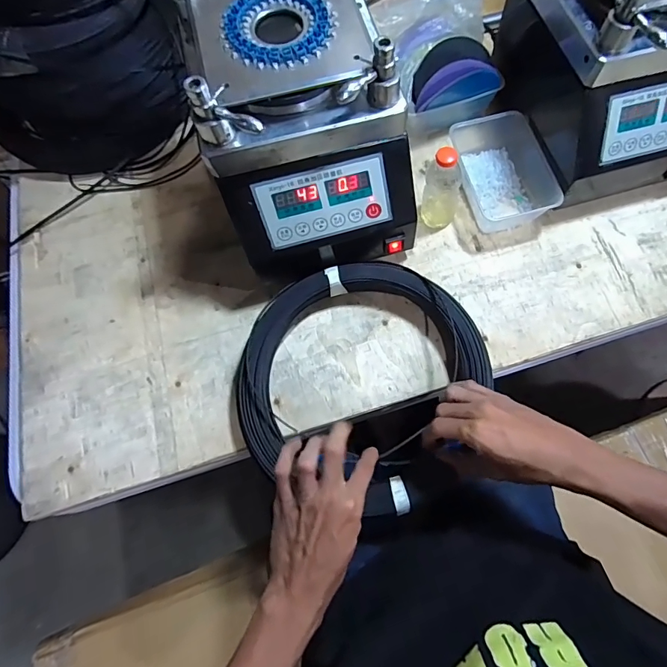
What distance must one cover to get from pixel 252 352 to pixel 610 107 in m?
0.537

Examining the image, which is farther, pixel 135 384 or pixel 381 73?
pixel 135 384

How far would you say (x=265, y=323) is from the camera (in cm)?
55.4

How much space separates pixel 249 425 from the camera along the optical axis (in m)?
0.544

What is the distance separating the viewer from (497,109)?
26.03 inches

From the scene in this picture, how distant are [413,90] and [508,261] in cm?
30.1

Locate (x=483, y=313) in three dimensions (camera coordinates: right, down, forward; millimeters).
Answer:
(216, -31, 592)

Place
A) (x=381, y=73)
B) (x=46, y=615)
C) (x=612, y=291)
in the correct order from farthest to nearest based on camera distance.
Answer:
(x=46, y=615)
(x=612, y=291)
(x=381, y=73)

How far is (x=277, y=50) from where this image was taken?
0.399 meters

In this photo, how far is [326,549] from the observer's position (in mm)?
414

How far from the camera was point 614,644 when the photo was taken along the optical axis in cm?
29.0

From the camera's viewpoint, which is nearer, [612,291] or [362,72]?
[362,72]

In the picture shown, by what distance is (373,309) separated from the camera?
0.614 m

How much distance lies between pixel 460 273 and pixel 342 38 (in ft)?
1.129

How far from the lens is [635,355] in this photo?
4.226ft

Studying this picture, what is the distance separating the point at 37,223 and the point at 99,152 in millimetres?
144

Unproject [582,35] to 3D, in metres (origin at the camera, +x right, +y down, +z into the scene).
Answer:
(0.282, -0.338, 0.422)

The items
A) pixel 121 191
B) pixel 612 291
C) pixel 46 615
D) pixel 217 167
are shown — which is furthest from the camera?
pixel 46 615

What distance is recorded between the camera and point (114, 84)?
596 millimetres

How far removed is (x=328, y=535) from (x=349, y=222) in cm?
33.4

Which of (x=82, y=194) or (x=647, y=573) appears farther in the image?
(x=82, y=194)

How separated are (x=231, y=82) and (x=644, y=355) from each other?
144.2 centimetres

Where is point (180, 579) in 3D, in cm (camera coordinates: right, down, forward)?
(-21.4, 34.9, 69.3)
